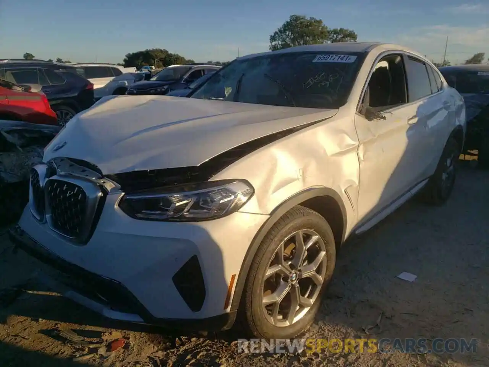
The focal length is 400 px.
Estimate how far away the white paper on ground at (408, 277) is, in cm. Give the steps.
Opposite edges: (399, 274), (415, 279)
True size ≈ 13.5 cm
Apparent size = √((415 - 399)² + (279 - 274)²) = 17 px
Depth = focal length · true size / apparent size = 400 · 13.5 / 17 = 317.6 cm
